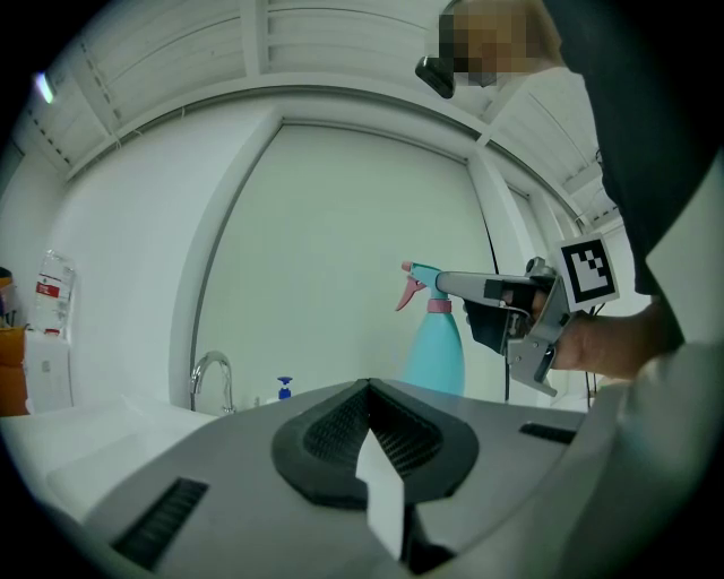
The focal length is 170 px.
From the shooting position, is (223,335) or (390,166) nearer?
(223,335)

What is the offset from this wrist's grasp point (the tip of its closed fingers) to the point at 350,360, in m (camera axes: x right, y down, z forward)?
(-0.056, 0.203, 0.489)

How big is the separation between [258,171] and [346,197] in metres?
0.52

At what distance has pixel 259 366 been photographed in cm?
52.5

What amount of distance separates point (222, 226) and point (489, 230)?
153.3 cm

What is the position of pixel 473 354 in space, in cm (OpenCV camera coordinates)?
(53.6, 31.2, 71.7)

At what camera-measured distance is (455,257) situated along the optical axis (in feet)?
2.73

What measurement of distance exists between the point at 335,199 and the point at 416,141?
92.5 centimetres

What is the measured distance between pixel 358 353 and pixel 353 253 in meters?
0.40

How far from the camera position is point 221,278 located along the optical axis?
1.861ft

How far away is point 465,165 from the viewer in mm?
1142

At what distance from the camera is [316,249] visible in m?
0.68

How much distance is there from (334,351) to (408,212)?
76.3 cm

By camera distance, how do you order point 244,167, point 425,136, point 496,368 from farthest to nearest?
point 425,136, point 496,368, point 244,167

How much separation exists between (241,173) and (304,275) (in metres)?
0.62

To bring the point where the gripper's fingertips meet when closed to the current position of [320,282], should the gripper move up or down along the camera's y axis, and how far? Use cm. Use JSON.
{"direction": "up", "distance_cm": 8.6}

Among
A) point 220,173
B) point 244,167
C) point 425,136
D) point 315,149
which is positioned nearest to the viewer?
point 220,173

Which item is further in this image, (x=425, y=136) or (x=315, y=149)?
(x=425, y=136)

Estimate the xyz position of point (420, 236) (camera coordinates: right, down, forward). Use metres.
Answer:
(0.287, -0.270, 0.811)

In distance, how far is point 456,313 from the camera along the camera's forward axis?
751mm

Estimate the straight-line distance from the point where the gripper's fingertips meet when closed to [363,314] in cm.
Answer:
54.4

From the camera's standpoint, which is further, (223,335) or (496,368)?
(496,368)

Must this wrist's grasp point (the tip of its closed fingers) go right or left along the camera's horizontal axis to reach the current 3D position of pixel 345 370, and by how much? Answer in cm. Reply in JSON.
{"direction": "left", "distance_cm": 7.2}

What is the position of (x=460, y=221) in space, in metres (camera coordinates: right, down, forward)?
(0.601, -0.428, 0.922)

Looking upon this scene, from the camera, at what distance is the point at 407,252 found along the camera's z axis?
0.77m

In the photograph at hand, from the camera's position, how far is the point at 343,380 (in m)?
0.57

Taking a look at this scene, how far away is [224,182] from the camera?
1.709 feet
